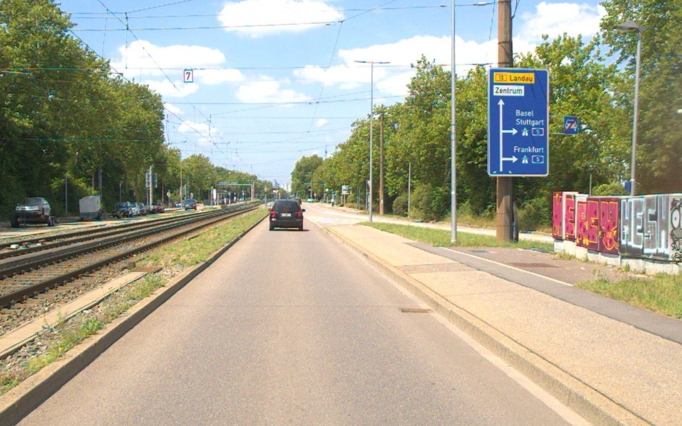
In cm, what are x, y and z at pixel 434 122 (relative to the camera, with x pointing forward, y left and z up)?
(7297, -769, 711)

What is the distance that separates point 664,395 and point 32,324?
21.8 feet

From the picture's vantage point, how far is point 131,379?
7454mm

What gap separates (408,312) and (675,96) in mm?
32879

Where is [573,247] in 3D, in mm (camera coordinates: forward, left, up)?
(20843, -5421, -773)

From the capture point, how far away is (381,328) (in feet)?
35.1

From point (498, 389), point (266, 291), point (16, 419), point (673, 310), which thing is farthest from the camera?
point (266, 291)

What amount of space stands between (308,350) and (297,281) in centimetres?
787

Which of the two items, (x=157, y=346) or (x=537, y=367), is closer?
(x=537, y=367)

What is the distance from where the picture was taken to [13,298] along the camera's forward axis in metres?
13.3

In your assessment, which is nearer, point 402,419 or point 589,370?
point 402,419

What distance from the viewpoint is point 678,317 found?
32.6 feet

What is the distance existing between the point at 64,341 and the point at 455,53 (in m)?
20.2

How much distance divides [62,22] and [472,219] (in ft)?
115

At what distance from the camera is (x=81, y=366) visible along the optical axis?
306 inches

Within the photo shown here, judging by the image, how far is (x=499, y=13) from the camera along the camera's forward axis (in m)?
29.5

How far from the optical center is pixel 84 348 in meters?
8.16

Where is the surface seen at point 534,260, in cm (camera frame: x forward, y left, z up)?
(1957, -424, -99)

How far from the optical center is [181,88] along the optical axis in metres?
29.6

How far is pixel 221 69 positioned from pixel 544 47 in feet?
102

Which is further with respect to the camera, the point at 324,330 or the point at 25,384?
the point at 324,330

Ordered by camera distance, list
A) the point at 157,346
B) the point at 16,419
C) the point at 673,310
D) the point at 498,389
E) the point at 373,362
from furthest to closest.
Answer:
the point at 673,310 > the point at 157,346 > the point at 373,362 > the point at 498,389 > the point at 16,419

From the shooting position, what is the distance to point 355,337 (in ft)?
33.3
